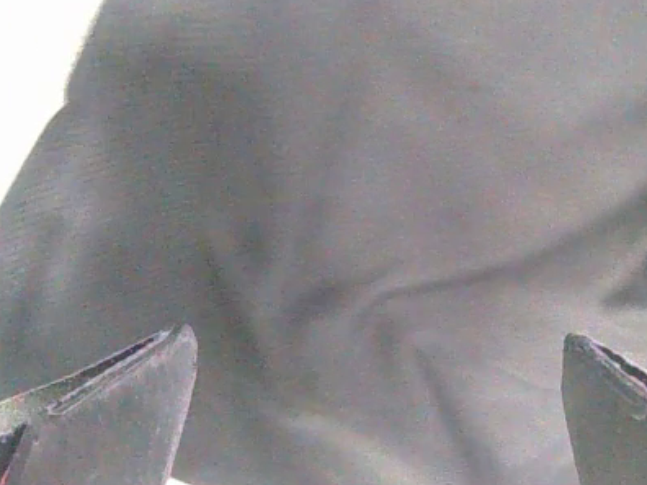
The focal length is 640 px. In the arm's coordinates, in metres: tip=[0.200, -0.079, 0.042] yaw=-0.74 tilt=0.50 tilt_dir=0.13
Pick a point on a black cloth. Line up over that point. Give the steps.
Black cloth: pixel (394, 133)
Going straight down, the gripper lands at: (339, 274)
Error right in the image ~ 0.016 m
Error up in the image ~ 0.039 m
Image right, in the arm's axes = (cos(yaw), sin(yaw)) = (cos(-0.74), sin(-0.74)) = (0.738, -0.674)
Image up, in the arm's axes = (-sin(yaw), cos(yaw)) = (0.674, 0.738)
Move = error right * image right + error up * image up = 0.016 * (0.738, -0.674) + 0.039 * (0.674, 0.738) = (0.038, 0.018) m
Target = tip + move = (0.200, -0.079) + (0.038, 0.018) = (0.238, -0.061) m
Distance to move = sqrt(0.038**2 + 0.018**2) = 0.042 m
Already lined up (within 0.02 m)? 0.042 >= 0.02, so no
